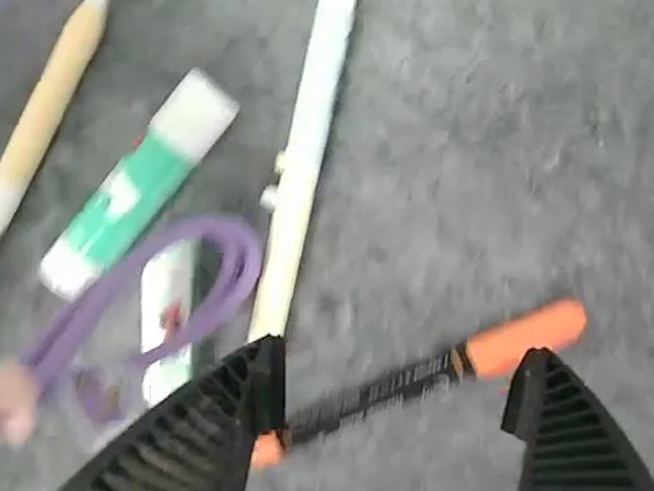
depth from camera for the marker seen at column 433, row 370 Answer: 21.9 centimeters
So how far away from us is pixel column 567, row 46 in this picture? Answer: 20.7 centimeters
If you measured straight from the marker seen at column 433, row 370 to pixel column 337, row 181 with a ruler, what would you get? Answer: 7.6 centimeters
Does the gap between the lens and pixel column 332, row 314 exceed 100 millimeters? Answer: yes
